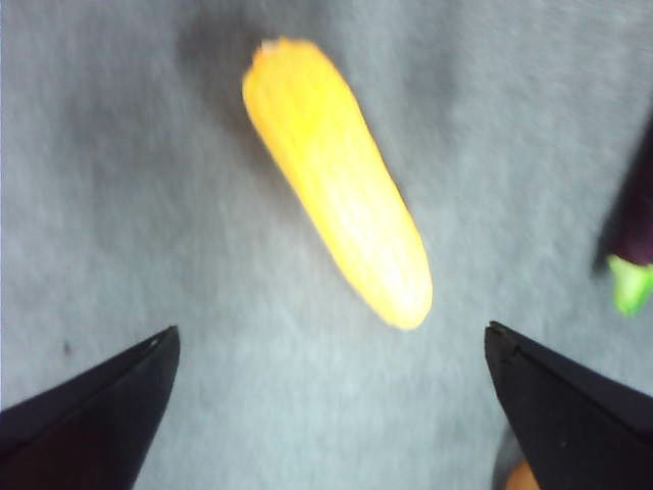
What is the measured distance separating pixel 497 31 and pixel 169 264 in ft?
0.65

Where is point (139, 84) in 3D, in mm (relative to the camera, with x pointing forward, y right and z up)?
(200, -84, 69)

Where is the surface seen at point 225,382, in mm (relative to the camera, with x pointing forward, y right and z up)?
(226, -53, -67)

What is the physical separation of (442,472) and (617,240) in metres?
0.17

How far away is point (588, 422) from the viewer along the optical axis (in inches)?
3.55

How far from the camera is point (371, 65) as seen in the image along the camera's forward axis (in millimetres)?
223

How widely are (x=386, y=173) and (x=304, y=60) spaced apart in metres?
0.06

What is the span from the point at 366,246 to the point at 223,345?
8.8cm

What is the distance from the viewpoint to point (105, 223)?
204mm

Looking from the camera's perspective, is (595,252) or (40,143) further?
(595,252)

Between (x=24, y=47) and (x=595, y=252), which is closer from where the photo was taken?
(x=24, y=47)

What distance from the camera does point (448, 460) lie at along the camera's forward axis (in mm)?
261

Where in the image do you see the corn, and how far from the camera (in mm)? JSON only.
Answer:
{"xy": [337, 178], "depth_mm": 186}

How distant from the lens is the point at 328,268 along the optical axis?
231 millimetres

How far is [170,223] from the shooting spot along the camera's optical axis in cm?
21.0

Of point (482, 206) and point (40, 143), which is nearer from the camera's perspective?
point (40, 143)

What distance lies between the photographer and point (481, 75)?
0.24 meters

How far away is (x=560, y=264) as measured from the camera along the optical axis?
0.26 meters
